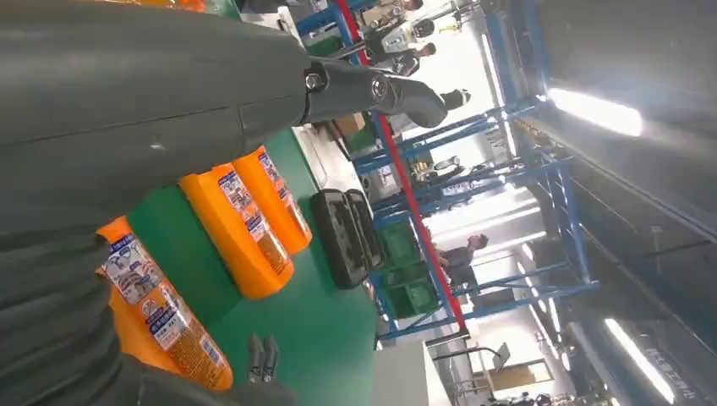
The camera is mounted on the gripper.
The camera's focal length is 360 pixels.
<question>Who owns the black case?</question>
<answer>Can't tell from the photo.</answer>
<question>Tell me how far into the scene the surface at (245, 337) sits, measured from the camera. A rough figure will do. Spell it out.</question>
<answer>fifty centimetres</answer>
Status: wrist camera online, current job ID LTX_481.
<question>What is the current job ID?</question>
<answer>LTX_481</answer>
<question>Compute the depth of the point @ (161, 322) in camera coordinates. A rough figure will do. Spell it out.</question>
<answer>thirty centimetres</answer>
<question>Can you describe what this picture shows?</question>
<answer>A tilted view of an indoor workspace shows a dark grey robot arm over a green surface with several orange items and a black case, with blue metal framing and people in the background.</answer>
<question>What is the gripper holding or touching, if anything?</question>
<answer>Nothing can be seen between the small dark tips at the bottom edge, but the view doesn't show clearly whether the gripper is touching anything.</answer>
